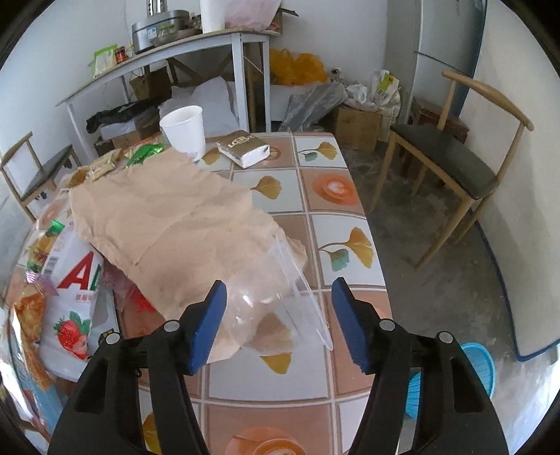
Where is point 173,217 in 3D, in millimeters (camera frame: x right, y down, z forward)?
(-75, -10, 142)

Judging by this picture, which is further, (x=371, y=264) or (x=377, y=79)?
(x=377, y=79)

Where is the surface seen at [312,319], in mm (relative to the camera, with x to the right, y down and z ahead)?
(29, 74, 169)

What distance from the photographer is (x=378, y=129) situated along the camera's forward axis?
45.13 inches

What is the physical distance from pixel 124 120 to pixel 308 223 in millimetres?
1272

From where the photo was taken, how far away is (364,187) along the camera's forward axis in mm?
1032

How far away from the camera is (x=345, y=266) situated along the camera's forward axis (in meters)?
0.204

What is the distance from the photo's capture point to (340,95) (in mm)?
1016

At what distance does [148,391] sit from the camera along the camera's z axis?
12.0 centimetres

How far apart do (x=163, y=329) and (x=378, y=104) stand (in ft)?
5.511

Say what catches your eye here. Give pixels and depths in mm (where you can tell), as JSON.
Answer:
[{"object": "clear plastic bag", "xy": [280, 290]}, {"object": "brown paper bag", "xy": [168, 224], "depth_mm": 137}]

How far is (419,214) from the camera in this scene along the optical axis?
2.961 ft

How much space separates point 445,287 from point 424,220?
1.190 ft

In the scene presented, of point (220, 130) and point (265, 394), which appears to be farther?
point (220, 130)

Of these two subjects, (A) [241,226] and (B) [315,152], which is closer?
(A) [241,226]

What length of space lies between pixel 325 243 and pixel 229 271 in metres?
0.112

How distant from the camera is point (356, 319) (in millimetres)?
74

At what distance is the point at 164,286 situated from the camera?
11.8cm
